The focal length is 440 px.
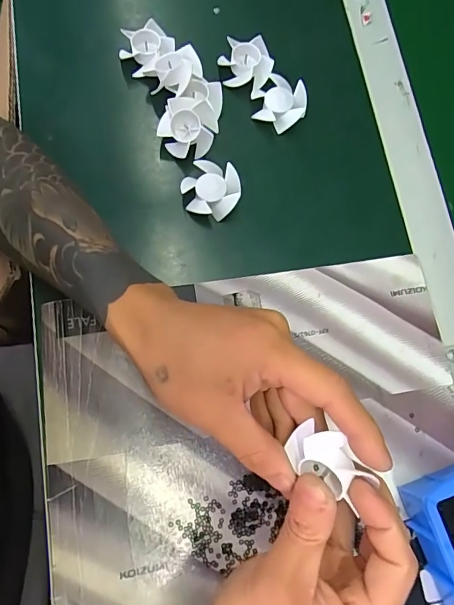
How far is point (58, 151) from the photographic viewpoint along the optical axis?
13.96 inches

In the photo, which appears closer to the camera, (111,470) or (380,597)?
(380,597)

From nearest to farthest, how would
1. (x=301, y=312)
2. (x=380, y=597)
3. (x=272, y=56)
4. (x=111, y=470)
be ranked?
1. (x=380, y=597)
2. (x=111, y=470)
3. (x=301, y=312)
4. (x=272, y=56)

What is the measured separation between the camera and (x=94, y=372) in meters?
0.309

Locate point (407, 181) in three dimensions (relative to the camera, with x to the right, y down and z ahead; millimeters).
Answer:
(151, -102, 371)

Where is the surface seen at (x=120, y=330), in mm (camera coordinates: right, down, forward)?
(-58, 15, 241)

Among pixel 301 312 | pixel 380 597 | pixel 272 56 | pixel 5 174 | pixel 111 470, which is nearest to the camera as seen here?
pixel 380 597

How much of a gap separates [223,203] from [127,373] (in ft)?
0.477

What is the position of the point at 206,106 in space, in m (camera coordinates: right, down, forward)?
(-0.016, -0.151, 0.338)

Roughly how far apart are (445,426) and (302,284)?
146 millimetres

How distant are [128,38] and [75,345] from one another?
258 mm

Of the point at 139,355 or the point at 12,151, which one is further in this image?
the point at 12,151

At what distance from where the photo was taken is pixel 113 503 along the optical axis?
29.6cm

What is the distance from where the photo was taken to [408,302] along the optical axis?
0.346 m

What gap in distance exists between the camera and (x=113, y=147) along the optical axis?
1.194 feet

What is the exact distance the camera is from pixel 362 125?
38.5cm

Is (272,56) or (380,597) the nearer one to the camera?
(380,597)

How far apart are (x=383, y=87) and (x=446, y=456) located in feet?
1.025

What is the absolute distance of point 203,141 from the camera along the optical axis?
34.8 cm

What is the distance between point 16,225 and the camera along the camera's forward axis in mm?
272

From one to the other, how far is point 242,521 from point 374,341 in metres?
0.161

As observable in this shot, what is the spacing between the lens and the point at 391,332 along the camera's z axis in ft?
1.124

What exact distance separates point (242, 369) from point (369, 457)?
6.9 centimetres
